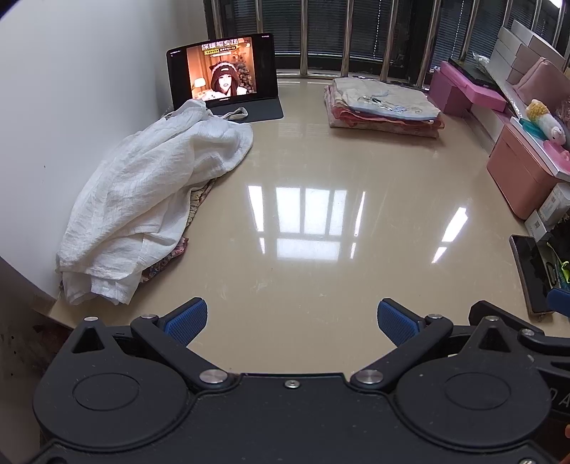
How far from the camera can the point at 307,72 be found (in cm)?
73.6

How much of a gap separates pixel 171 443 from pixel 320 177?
0.458 meters

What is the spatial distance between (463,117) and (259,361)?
833 millimetres

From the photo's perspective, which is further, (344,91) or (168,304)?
(344,91)

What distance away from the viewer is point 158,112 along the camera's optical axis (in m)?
0.616

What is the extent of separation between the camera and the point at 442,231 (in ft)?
1.283

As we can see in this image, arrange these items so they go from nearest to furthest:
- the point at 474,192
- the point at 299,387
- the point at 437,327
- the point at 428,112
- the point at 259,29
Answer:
the point at 299,387 → the point at 437,327 → the point at 474,192 → the point at 428,112 → the point at 259,29

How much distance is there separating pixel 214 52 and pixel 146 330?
0.709 m

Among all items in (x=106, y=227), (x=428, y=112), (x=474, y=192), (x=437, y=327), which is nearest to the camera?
(x=437, y=327)

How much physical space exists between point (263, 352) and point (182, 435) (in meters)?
0.275

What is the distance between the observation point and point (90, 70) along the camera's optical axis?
329mm

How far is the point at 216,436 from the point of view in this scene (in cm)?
3.9

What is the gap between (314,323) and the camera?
12.34 inches

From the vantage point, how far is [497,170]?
1.477 feet

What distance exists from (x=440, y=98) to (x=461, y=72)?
4.66 inches

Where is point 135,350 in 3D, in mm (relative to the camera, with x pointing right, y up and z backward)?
(-57, -43, -79)

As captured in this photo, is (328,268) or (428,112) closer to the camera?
(328,268)

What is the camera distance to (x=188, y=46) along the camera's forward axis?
52.8 cm

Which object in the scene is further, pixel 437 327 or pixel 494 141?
pixel 494 141

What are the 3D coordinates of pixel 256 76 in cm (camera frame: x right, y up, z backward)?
(-9.2, 41.7, -61.0)

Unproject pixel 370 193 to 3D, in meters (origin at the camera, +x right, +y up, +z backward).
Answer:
(0.137, 0.070, -0.439)

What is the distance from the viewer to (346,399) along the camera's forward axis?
0.168 feet

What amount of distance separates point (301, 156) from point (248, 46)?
1.205 ft
